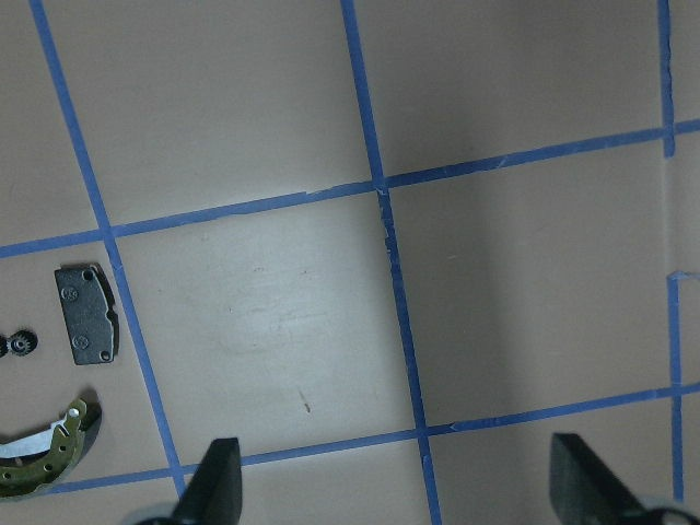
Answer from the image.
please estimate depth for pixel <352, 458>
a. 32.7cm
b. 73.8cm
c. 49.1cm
c
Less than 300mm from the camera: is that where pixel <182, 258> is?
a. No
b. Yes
a
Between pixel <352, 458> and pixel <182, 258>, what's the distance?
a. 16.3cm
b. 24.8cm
b
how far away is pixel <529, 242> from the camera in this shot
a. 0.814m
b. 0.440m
b
